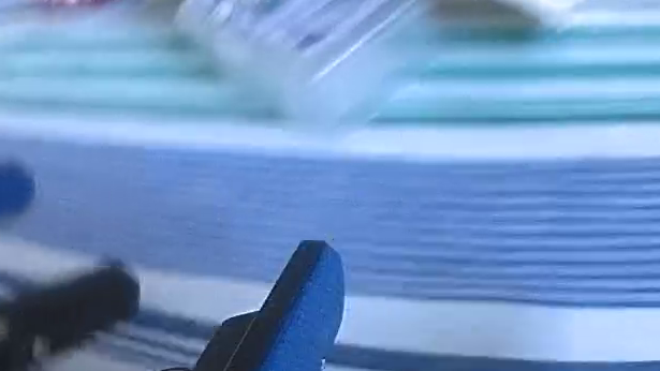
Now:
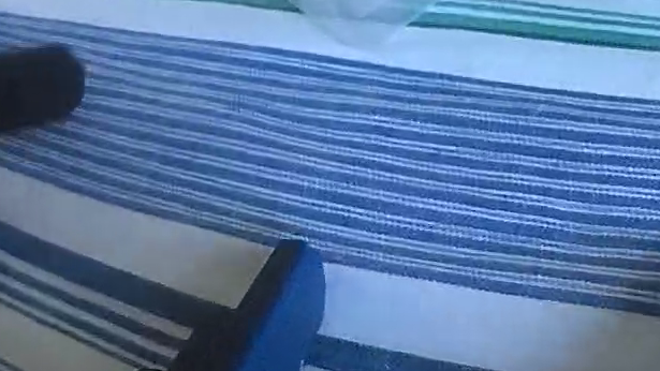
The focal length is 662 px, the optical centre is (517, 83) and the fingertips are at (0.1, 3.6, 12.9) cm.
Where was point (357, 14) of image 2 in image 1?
[326, 122]
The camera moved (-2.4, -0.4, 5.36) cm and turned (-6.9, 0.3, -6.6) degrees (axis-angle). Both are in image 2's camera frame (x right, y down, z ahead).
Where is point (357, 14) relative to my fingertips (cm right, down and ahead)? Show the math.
Match in image 1: (326, 122)
Lens distortion: too large to triangulate
Estimated depth ≈ 14.8 cm
Right of the camera = (x - centre x) · depth / focal length = (357 - 517) · 14.8 / 662 = -3.6 cm
Down from the camera = (y - centre y) · depth / focal length = (14 - 83) · 14.8 / 662 = -1.5 cm
From the fingertips = (right, down, depth) - fingertips = (-3.6, -1.5, 14.8) - (0.1, 3.6, 12.9) = (-3.7, -5.1, 1.9) cm
Is that point where the fingertips would close? no
